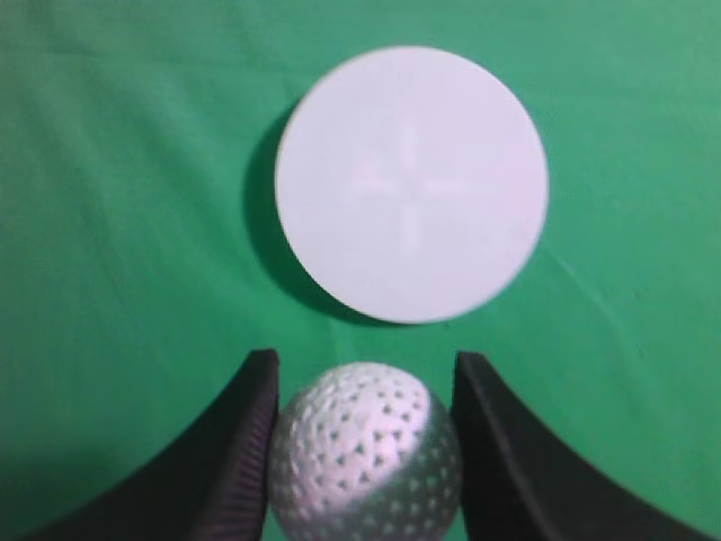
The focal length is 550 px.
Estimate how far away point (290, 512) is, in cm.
9.5
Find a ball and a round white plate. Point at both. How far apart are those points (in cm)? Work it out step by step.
Ball: at (363, 451), depth ≈ 9.4 cm
Round white plate: at (412, 183), depth ≈ 24.8 cm
Offset across the image ≈ 6.8 cm
Depth offset = 24.8 - 9.4 = 15.4 cm
Distance = sqrt(offset across the image^2 + depth offset^2) = sqrt(6.8^2 + 15.4^2) = 16.8 cm
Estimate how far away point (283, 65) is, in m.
0.270
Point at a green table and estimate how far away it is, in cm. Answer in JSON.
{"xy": [101, 225], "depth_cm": 28.5}
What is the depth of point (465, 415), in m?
0.101
